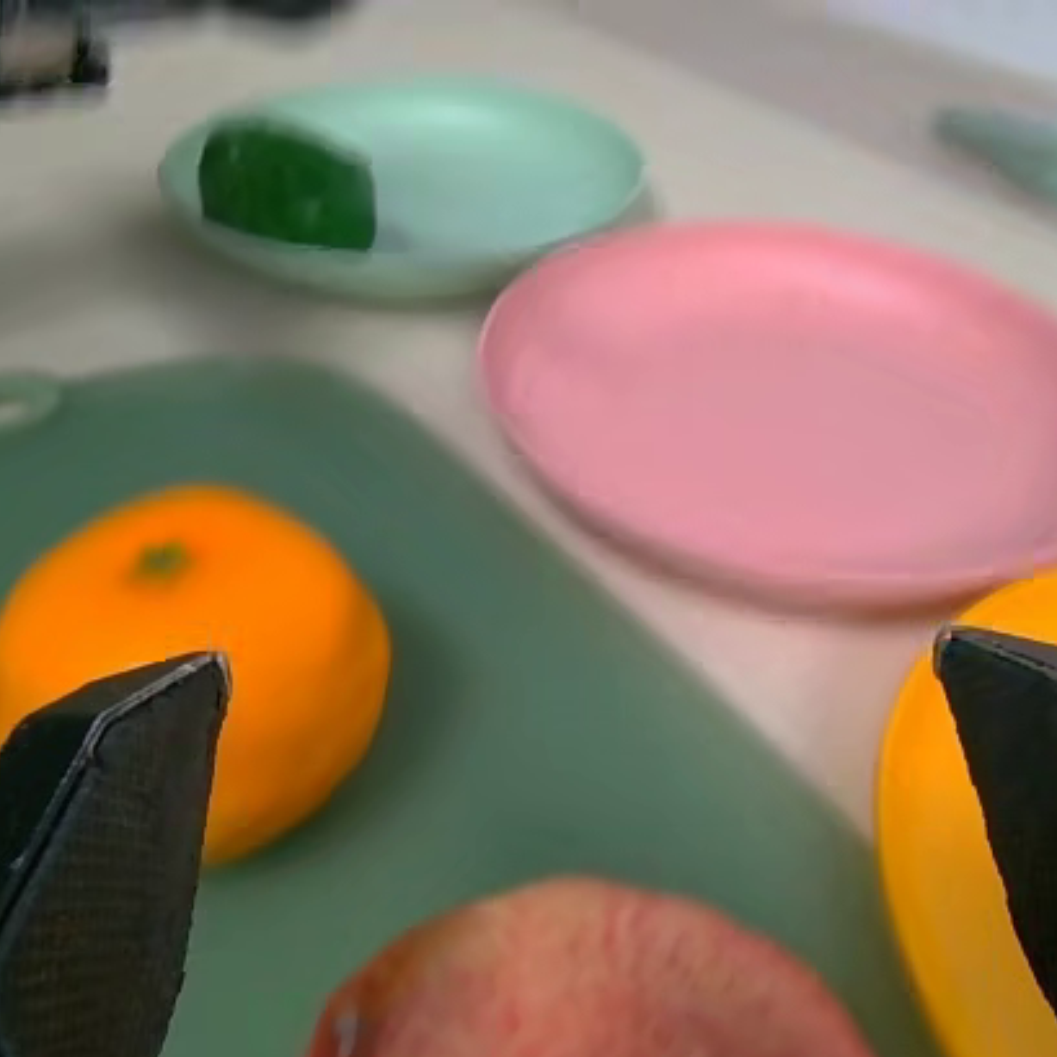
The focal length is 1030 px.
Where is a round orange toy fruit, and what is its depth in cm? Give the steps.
Location: (182, 569)
Edges: (21, 577), (368, 744)
Size in the image = sqrt((368 - 21)**2 + (744 - 577)**2) = 385 px
Real size ~ 7.0 cm
Distance from the camera = focal length * real size / size in the image = 1030 * 7.0 / 385 = 18.7 cm
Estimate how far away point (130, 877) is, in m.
0.075
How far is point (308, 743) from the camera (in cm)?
17.8
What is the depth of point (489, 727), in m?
0.234
